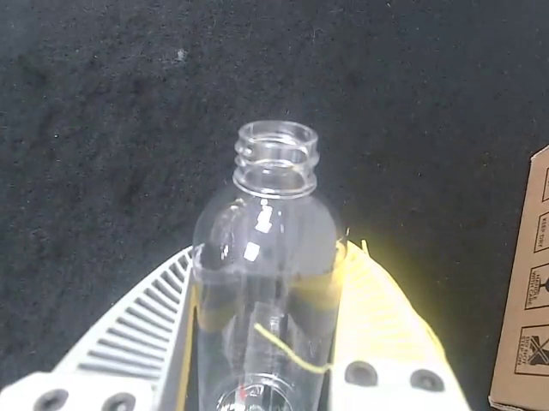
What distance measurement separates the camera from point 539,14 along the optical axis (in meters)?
0.30

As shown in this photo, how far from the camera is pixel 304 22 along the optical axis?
0.895 ft

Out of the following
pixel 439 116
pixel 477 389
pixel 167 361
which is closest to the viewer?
pixel 167 361

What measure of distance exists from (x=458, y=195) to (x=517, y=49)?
0.444ft

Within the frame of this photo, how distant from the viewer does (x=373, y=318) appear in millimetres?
98

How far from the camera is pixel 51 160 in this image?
21.8 cm

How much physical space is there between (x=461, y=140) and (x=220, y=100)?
15.2cm

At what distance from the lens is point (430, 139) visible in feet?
0.80

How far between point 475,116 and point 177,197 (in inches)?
7.68

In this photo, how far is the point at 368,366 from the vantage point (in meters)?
0.08

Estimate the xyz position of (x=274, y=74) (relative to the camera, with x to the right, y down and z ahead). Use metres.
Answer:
(0.006, -0.082, 0.253)

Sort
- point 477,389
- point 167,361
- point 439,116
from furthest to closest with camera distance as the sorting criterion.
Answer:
1. point 439,116
2. point 477,389
3. point 167,361

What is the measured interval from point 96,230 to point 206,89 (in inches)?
4.23

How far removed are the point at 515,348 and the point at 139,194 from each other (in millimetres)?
205

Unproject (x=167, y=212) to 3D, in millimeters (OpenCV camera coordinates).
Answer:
(-53, 6, 211)

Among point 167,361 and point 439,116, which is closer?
point 167,361

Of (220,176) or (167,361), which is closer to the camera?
(167,361)

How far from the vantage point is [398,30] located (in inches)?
10.91

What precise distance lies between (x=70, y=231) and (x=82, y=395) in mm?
149

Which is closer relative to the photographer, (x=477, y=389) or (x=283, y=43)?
(x=477, y=389)

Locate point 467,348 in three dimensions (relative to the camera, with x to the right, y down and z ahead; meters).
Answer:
(0.102, 0.074, 0.197)

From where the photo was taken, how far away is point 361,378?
80mm

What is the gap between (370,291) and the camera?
10.8 cm
